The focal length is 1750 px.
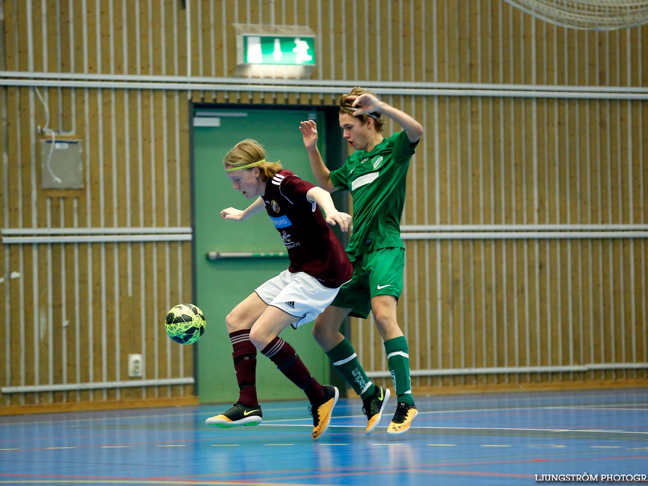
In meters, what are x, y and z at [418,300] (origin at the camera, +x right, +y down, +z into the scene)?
(1.08, 0.66, 20.00)

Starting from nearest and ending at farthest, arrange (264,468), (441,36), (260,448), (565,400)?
(264,468), (260,448), (565,400), (441,36)

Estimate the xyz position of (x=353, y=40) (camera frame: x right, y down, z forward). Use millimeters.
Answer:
(335, -2292, 19748)

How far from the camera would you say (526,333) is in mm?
20615

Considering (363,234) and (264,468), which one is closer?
(264,468)

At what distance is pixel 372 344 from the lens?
64.6 ft

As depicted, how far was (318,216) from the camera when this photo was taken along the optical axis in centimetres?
1025

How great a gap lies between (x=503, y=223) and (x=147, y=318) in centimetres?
470

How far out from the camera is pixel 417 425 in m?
12.1

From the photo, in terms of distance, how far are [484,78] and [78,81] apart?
5.12m

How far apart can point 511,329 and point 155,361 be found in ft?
15.0

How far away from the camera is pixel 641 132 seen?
70.7ft

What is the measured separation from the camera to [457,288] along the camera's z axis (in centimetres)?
2027

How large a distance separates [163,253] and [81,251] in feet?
3.15

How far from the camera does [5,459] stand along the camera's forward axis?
9.43 meters

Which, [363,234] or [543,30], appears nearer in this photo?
[363,234]

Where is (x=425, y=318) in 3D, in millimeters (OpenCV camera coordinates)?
(1158, 860, 20032)

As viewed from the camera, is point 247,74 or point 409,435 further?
point 247,74

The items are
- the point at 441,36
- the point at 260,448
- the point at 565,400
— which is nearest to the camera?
the point at 260,448

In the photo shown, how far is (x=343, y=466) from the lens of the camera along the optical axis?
782cm

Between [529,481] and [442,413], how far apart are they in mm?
7793

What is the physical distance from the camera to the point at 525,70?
20.8 metres

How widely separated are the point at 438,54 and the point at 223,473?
1318cm
